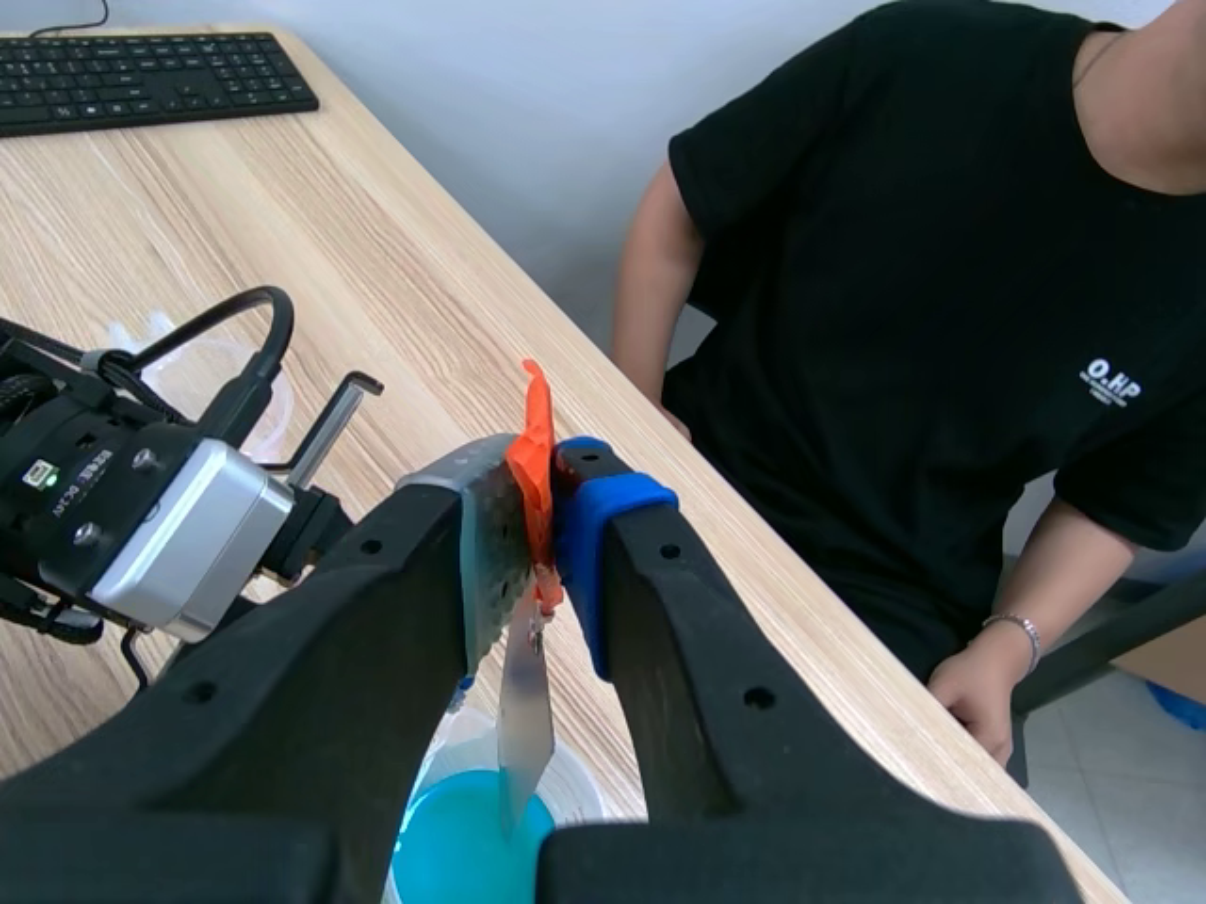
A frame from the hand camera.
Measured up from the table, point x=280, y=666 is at thirty-five centimetres.
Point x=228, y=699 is thirty-five centimetres above the table.
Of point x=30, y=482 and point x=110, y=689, point x=30, y=482 is higher.
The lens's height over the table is forty-two centimetres.
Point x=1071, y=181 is twenty-three centimetres above the table.
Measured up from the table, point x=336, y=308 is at zero centimetres.
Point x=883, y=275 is ten centimetres above the table.
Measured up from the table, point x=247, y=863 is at thirty-six centimetres.
